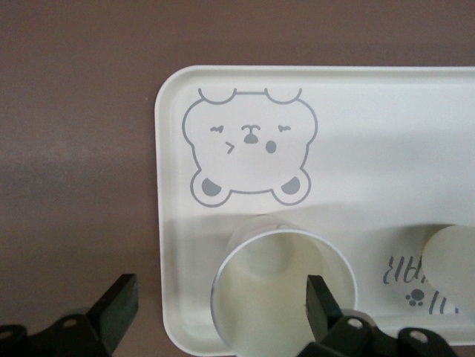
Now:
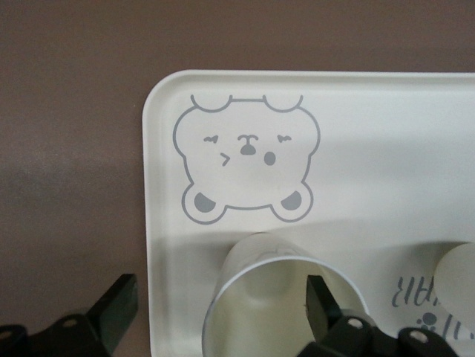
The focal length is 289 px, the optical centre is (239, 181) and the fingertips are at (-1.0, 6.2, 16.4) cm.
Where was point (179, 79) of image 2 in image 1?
[187, 73]
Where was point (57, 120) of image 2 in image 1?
[76, 112]
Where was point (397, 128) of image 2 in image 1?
[391, 119]
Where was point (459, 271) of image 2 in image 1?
[445, 252]
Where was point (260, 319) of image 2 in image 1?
[262, 292]
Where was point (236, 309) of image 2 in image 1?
[240, 283]
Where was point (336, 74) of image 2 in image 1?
[333, 68]
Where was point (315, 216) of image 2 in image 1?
[312, 199]
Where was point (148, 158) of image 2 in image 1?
[159, 146]
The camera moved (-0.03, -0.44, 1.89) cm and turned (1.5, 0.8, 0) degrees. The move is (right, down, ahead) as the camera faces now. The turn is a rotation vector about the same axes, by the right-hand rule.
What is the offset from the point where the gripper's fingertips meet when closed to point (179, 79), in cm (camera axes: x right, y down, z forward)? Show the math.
In image 1: (187, 73)
Lens distortion: small
Corrected for the turn = (187, 73) rotated by (-1.5, -0.8, 0) degrees = (183, 81)
Parallax in x = 183 − 179 = 4 px, too small to triangulate
Depth by eye ≈ 19.0 cm
Right of the camera = (x − centre x) × depth ÷ focal length = (179 − 239) × 19.0 ÷ 289 = -3.9 cm
Down from the camera = (y − centre y) × depth ÷ focal length = (79 − 181) × 19.0 ÷ 289 = -6.7 cm
From the fingertips = (right, down, depth) − fingertips = (-3.9, -6.7, 19.0) − (-1.0, 6.2, 16.4) = (-2.9, -12.9, 2.6) cm
Would the fingertips close on that exact spot? no
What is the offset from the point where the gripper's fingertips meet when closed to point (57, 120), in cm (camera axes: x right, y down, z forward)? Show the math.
In image 1: (76, 112)
Lens distortion: small
Corrected for the turn = (76, 112) rotated by (-1.5, -0.8, 0) degrees = (72, 119)
Parallax in x = 72 − 57 = 15 px
Pixels from centre = 72 − 239 = -167 px
Depth = (focal length × move right − pixels from centre × move ahead) ÷ parallax = (289 × (-0.03) − (-167) × 1.89) ÷ 15 = (-8.67 − (-315.63)) ÷ 15 = 306.96 ÷ 15 = 20.5 cm
Right of the camera ≈ -13.1 cm
Down from the camera ≈ -4.4 cm
From the fingertips = (right, down, depth) − fingertips = (-13.1, -4.4, 20.5) − (-1.0, 6.2, 16.4) = (-12.1, -10.6, 4.1) cm
Would the fingertips close on that exact spot? no
